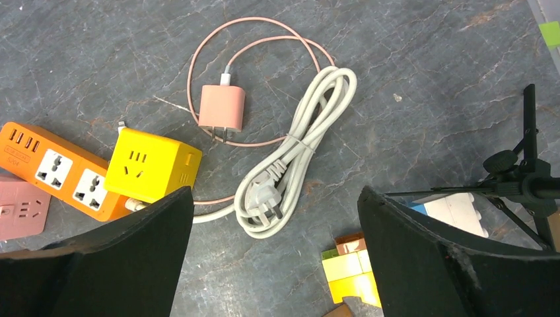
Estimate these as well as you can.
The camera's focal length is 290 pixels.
Which way is the yellow adapter at pixel (154, 163) from the gripper, left or right? Answer: left
Which way is the orange socket strip at pixel (30, 143) from the gripper, left or right? Answer: left
Is the gripper going to be short of the orange socket strip at pixel (30, 143) even after moving 20 cm in the direction it points? True or false? Answer: False
how far do the fingers have to go forward to get to the yellow adapter at pixel (154, 163)
I need it in cm. Roughly is fine. Number only. Answer: 7
